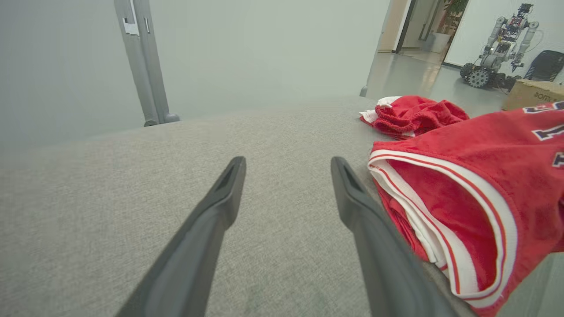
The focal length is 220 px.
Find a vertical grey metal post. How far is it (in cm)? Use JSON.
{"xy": [146, 54], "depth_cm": 56.3}
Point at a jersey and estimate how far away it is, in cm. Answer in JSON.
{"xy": [469, 178], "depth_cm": 18.2}
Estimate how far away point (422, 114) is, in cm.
36.5
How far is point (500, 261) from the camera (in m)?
0.16
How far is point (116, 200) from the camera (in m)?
0.21
